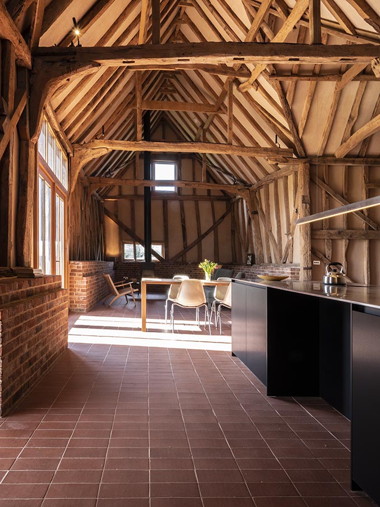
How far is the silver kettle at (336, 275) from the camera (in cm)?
344.4
